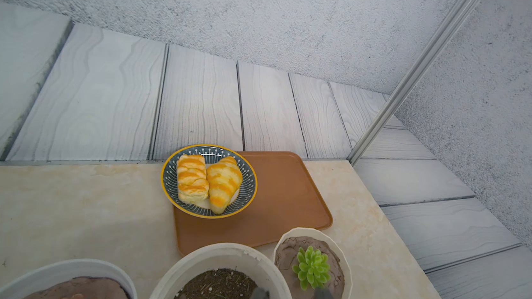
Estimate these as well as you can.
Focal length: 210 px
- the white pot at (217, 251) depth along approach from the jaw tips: 148 millimetres
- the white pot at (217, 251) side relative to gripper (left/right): left
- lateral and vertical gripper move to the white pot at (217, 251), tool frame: left by 91 millimetres / down by 128 millimetres
